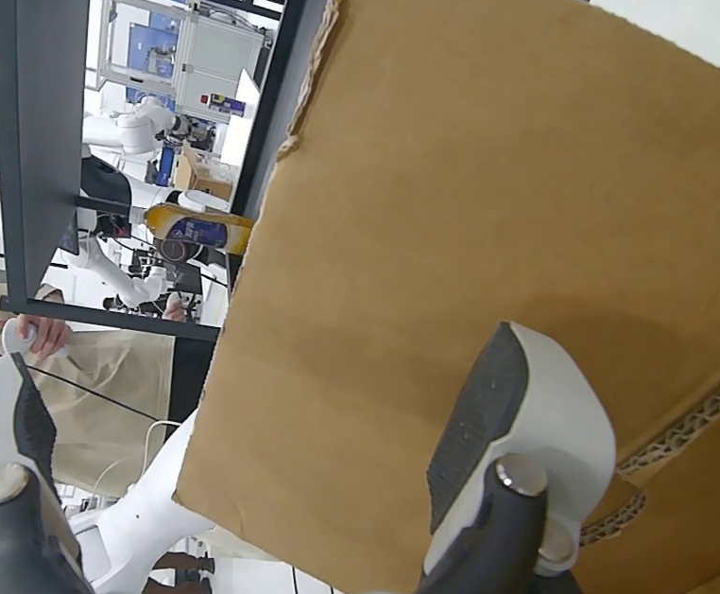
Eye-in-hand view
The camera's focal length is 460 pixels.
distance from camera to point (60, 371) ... 77 centimetres.
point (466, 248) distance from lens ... 11 centimetres.
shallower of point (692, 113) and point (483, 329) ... Point (692, 113).
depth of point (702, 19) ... 31 centimetres.
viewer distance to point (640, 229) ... 10 centimetres.
